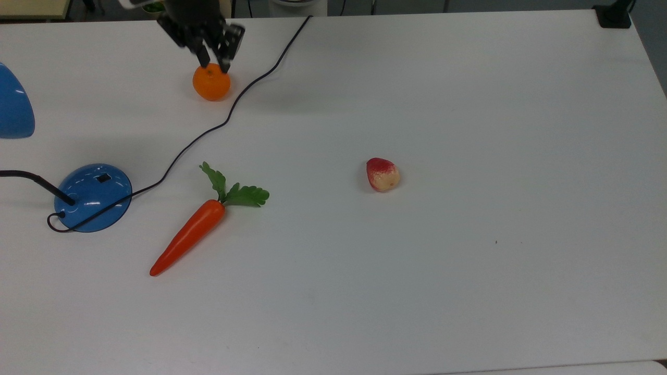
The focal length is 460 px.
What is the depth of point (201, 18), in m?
0.64
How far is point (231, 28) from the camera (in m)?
0.68
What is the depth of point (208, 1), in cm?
62.9
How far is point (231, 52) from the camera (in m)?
0.71
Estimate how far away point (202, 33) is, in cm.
68.0
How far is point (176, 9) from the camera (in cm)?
62.4
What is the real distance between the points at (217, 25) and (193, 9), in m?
0.05
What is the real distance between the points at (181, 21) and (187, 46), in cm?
10.4
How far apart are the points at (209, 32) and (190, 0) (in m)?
0.08
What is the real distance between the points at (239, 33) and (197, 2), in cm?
8.3
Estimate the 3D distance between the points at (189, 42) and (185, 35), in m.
0.01
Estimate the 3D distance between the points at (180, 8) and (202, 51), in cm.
14.0
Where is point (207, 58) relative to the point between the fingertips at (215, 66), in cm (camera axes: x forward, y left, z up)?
-0.1, 1.3, 1.3
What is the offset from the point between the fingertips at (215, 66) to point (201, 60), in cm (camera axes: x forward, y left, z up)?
-2.1, 1.7, 0.5
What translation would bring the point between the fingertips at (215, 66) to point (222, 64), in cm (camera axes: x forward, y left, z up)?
-2.5, -1.7, -0.4
